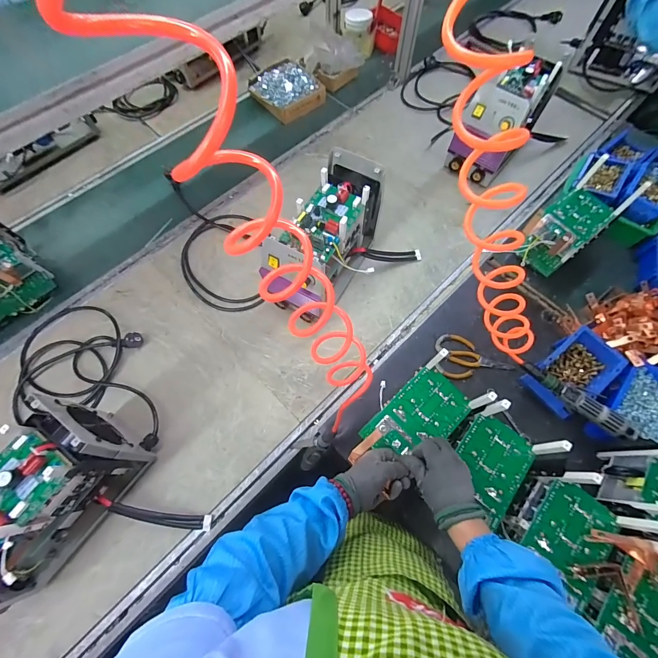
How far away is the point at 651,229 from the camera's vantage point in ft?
2.632

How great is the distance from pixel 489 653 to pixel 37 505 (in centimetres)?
61.9

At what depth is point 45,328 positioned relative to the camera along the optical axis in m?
0.807

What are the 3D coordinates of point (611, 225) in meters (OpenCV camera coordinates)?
(0.676, -0.249, 0.795)

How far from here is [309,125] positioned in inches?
42.75

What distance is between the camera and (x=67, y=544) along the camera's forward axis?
0.628m

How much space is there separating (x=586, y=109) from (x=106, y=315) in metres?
1.588

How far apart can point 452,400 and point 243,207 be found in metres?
0.774

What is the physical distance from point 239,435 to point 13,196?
97.0 centimetres

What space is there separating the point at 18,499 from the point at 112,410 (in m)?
0.247

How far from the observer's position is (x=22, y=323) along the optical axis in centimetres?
80.2

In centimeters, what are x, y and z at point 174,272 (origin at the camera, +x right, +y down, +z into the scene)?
(-40.0, -14.8, 86.2)

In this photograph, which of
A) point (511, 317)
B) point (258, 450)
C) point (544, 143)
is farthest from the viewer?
point (544, 143)

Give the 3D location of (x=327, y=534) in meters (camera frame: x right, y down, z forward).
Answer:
(-0.002, 0.277, 0.449)

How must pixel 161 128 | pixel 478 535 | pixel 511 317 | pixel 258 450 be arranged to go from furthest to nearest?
pixel 161 128 → pixel 258 450 → pixel 511 317 → pixel 478 535

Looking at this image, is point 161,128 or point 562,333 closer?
point 562,333

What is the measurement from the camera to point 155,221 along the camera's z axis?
91.6 centimetres

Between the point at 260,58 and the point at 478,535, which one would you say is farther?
the point at 260,58

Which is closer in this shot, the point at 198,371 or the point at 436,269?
the point at 198,371

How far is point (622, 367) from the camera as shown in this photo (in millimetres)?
683

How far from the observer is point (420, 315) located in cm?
82.8

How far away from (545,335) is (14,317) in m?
1.271

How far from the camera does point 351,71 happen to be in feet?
3.690
